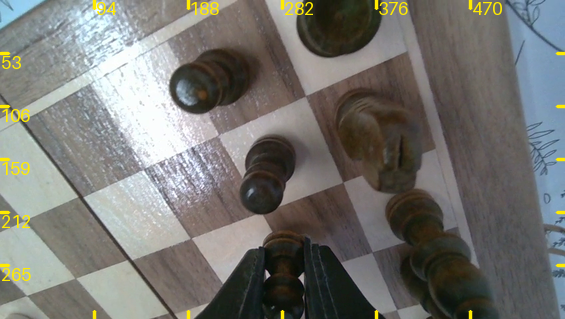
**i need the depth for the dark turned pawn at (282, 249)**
~9.1 cm

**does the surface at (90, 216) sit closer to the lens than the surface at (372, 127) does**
no

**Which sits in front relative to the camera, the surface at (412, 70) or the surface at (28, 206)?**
the surface at (412, 70)

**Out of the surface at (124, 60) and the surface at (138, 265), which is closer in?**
the surface at (124, 60)

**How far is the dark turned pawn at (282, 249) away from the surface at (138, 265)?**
~6.3 cm

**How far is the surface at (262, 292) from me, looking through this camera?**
~8.1 cm

